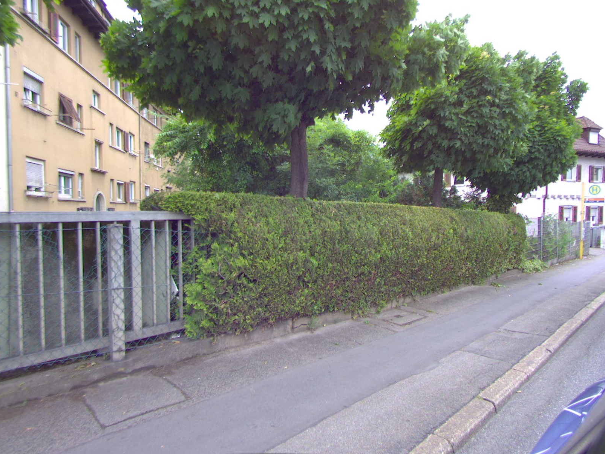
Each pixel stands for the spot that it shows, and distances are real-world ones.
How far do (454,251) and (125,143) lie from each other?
20497 millimetres

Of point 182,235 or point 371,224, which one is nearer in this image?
point 182,235

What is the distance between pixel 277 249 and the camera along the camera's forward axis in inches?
161

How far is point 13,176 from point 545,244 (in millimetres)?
17872

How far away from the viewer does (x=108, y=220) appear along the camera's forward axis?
3.11 metres

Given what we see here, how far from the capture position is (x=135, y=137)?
939 inches

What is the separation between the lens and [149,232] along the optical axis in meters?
3.39

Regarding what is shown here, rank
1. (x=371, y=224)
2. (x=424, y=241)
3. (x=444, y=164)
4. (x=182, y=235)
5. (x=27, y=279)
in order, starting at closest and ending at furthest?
1. (x=27, y=279)
2. (x=182, y=235)
3. (x=371, y=224)
4. (x=424, y=241)
5. (x=444, y=164)

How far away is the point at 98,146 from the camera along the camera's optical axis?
721 inches

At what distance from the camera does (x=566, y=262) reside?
1497 centimetres

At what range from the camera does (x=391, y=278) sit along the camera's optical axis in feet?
19.4

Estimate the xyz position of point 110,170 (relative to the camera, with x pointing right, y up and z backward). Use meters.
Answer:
(-10.43, 2.93, -19.64)

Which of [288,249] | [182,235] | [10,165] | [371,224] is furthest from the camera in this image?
[10,165]

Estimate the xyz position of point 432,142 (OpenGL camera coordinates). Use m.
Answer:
(2.39, 1.51, -7.17)

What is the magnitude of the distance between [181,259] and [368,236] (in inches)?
105

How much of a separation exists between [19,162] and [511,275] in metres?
15.3

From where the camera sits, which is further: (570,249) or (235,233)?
(570,249)

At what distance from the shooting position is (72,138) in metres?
15.4

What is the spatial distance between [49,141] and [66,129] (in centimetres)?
145

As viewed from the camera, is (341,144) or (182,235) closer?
(182,235)

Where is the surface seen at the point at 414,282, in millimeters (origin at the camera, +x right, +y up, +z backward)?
(1892, -902, -6521)

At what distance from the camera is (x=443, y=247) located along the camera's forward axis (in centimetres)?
702

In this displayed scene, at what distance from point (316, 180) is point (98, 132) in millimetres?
12265
